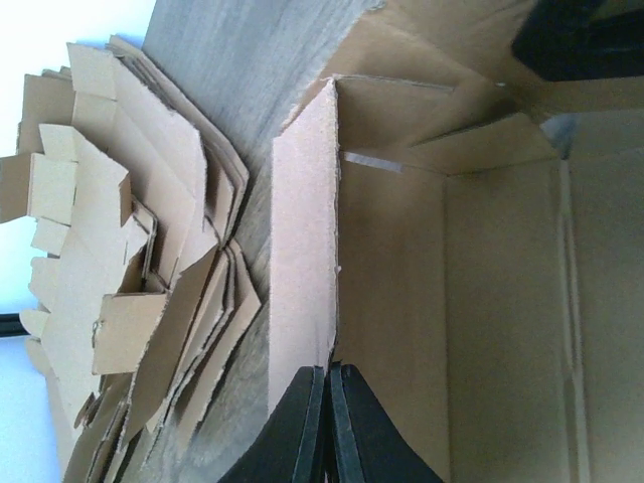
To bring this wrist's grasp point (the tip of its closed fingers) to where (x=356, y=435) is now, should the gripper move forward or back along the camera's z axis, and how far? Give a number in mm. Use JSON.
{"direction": "back", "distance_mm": 35}

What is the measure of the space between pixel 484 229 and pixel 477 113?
59 millimetres

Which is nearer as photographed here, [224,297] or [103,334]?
[224,297]

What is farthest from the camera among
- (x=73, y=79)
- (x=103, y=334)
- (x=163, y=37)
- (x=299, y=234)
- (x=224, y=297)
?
(x=73, y=79)

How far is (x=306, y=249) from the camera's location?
0.328ft

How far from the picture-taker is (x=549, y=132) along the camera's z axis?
0.157 metres

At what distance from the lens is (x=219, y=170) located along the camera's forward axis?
0.954 ft

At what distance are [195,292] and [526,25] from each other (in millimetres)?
265

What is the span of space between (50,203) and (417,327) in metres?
0.550

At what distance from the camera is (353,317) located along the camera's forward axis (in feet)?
0.494

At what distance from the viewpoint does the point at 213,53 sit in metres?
0.353

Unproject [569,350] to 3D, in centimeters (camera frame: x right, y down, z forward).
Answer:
(9.5, 4.1, 15.3)

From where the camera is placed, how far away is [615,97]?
13.0cm

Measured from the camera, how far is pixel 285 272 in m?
0.107

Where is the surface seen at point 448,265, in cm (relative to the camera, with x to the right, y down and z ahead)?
(5.9, 1.0, 18.9)

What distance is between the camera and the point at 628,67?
82 millimetres

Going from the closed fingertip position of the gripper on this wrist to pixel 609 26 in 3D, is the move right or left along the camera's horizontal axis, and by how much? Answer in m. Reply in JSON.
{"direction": "right", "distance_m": 0.057}

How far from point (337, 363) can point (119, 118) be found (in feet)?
1.659

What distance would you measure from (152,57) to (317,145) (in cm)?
45.0

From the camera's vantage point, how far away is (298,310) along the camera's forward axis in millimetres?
101

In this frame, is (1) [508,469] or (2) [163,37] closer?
(1) [508,469]

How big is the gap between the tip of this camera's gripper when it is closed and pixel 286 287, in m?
0.028

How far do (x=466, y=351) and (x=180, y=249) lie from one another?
0.266 m

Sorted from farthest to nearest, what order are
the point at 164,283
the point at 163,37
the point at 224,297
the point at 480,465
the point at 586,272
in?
1. the point at 163,37
2. the point at 164,283
3. the point at 224,297
4. the point at 480,465
5. the point at 586,272

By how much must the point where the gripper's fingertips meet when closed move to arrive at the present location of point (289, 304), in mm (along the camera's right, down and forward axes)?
(-10, -19, 9)

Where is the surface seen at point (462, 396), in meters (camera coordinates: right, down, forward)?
(0.063, 0.070, 0.181)

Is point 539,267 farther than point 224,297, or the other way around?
point 224,297
